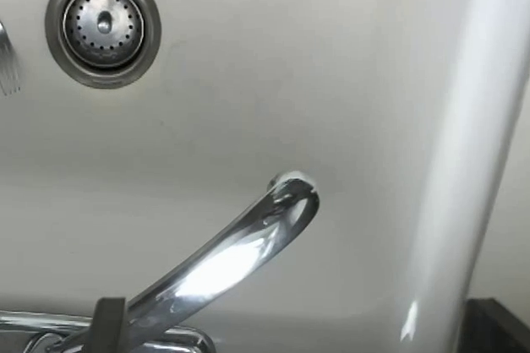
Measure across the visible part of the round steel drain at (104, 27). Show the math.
True span ≈ 11.3 cm
Endpoints: (46, 27), (160, 27)
Span in pixels = 160 - 46 = 114 px
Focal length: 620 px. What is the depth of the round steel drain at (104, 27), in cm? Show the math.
Depth = focal length · true span / span in pixels = 620 · 11.3 / 114 = 61.5 cm
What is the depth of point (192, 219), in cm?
66.9
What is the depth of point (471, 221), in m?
0.452
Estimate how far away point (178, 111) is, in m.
0.638
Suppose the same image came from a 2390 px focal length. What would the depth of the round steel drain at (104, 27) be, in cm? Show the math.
Depth = focal length · true span / span in pixels = 2390 · 11.3 / 114 = 236.9 cm
